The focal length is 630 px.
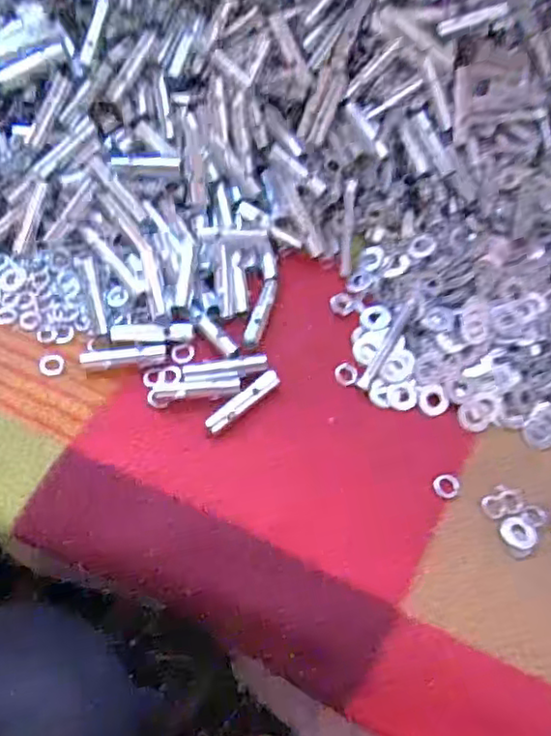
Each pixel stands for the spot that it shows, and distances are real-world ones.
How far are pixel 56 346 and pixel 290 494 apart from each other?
14.9cm

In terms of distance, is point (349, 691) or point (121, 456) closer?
point (349, 691)

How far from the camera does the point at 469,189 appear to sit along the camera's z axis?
0.38m

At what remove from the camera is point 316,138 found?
1.258 ft

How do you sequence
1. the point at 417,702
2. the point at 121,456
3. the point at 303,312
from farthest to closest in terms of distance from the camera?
the point at 303,312
the point at 121,456
the point at 417,702

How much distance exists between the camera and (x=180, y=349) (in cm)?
34.5

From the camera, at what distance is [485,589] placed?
29.3cm

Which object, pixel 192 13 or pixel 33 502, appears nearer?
pixel 33 502

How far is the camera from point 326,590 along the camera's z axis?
0.954ft

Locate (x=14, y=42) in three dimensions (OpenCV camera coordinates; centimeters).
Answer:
(-14.8, -18.5, 35.9)

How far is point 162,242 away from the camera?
37.0cm

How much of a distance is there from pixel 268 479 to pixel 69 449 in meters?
0.10

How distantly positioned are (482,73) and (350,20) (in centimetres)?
8.8

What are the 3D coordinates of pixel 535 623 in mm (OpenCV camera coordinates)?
(118, 116, 287)

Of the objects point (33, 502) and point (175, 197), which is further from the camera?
point (175, 197)

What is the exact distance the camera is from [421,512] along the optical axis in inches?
12.20

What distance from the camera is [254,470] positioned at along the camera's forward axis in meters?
0.31

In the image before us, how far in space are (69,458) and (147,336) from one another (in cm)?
7.7

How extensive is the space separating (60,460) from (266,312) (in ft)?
0.44

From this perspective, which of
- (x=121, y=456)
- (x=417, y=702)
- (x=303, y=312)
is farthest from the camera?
(x=303, y=312)

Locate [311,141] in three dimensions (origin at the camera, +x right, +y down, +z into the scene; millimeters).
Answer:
(22, -137, 382)

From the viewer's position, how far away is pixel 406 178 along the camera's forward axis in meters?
0.39

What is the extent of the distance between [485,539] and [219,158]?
10.23 inches
